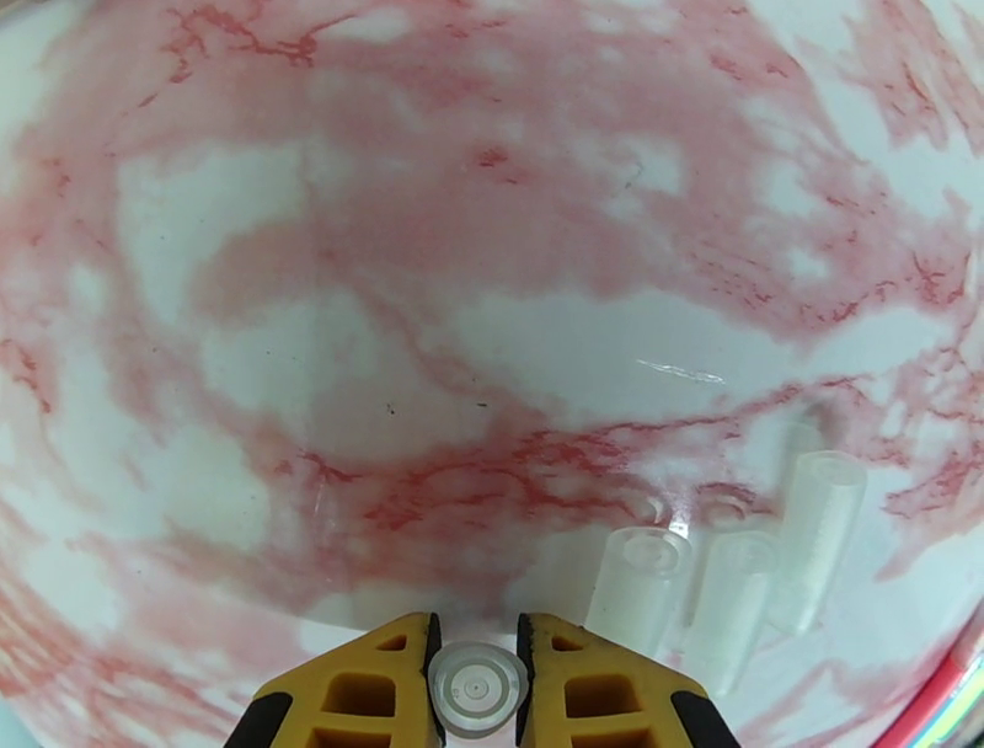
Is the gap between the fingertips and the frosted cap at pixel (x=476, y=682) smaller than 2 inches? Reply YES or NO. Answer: YES
